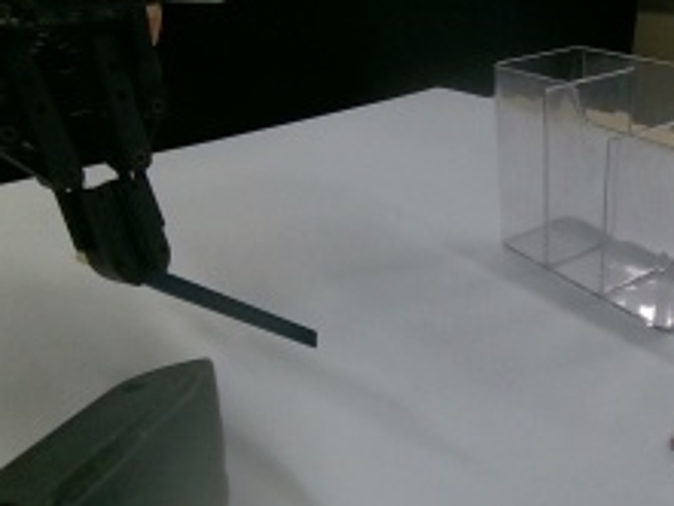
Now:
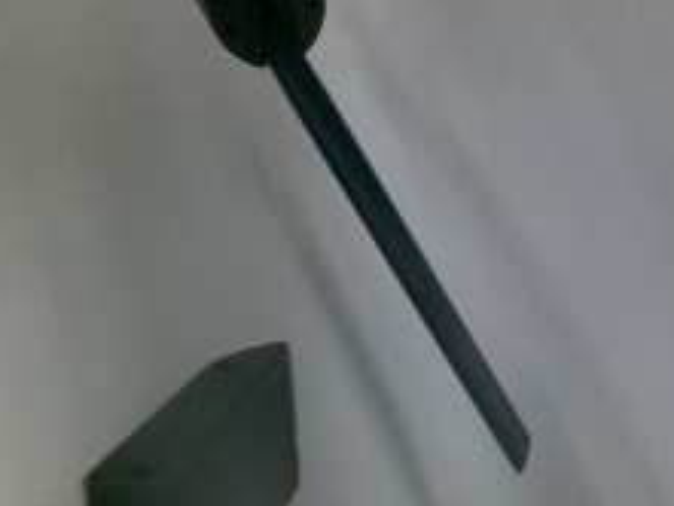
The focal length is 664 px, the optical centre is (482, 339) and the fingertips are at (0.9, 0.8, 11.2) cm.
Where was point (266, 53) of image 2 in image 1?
[141, 278]
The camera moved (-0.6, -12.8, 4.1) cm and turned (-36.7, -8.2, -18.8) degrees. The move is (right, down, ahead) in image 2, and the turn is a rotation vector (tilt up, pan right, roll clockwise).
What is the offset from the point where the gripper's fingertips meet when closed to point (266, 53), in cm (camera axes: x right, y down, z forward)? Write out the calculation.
Match in image 1: (141, 278)
Lens distortion: small
Without the rotation = (141, 278) rotated by (36.7, 8.2, 18.8) degrees = (282, -372)
Shift in y = -372 - 53 = -425 px
Pixels from centre = -372 - 339 = -711 px
Depth = (focal length × move down - pixels from centre × move ahead) / shift = (664 × (-12.8) - (-711) × 4.1) / (-425) = (-8499.2 - (-2915.1)) / (-425) = -5584.1 / (-425) = 13.1 cm
Right of the camera = (x - centre x) × depth / focal length = (266 - 482) × 13.1 / 664 = -4.3 cm
Down from the camera = (y - centre y) × depth / focal length = (53 - 339) × 13.1 / 664 = -5.6 cm
Offset = (right, down, depth) - fingertips = (-4.3, -5.6, 13.1) - (0.9, 0.8, 11.2) = (-5.2, -6.4, 1.9) cm
Is that point where the fingertips would close? no
